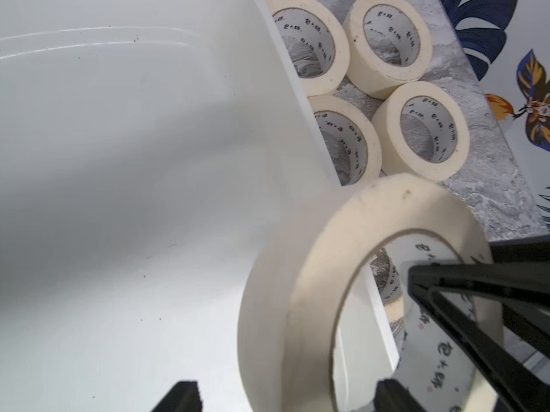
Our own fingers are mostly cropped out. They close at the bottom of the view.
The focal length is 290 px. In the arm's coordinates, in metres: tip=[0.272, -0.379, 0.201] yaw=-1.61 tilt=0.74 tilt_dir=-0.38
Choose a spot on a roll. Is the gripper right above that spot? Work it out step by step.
Roll: pixel (382, 16)
Going straight down, the gripper lands at: (288, 398)
Gap right in the image ≈ 0.174 m
Gap up in the image ≈ 0.357 m
Image right, in the arm's axes = (cos(yaw), sin(yaw)) = (cos(-1.61), sin(-1.61)) = (-0.039, -0.999)
Image up, in the arm's axes = (-sin(yaw), cos(yaw)) = (0.999, -0.039)
Move = gap right × image right + gap up × image up = 0.174 × (-0.039, -0.999) + 0.357 × (0.999, -0.039) = (0.350, -0.188) m
New position = tip + move = (0.272, -0.379) + (0.350, -0.188) = (0.622, -0.567) m
Length of the move = √(0.350² + (-0.188)²) = 0.397 m
Lined up (within 0.02 m)? 0.397 ≥ 0.02, so no
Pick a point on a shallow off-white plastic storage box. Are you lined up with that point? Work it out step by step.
Shallow off-white plastic storage box: pixel (101, 148)
Going straight down, the gripper lands at: (288, 398)
Gap right in the image ≈ -0.122 m
Gap up in the image ≈ 0.158 m
Image right, in the arm's axes = (cos(yaw), sin(yaw)) = (cos(-1.61), sin(-1.61)) = (-0.039, -0.999)
Image up, in the arm's axes = (-sin(yaw), cos(yaw)) = (0.999, -0.039)
Move = gap right × image right + gap up × image up = -0.122 × (-0.039, -0.999) + 0.158 × (0.999, -0.039) = (0.163, 0.116) m
New position = tip + move = (0.272, -0.379) + (0.163, 0.116) = (0.435, -0.263) m
Length of the move = √(0.163² + 0.116²) = 0.200 m
Lined up (within 0.02 m)? 0.200 ≥ 0.02, so no
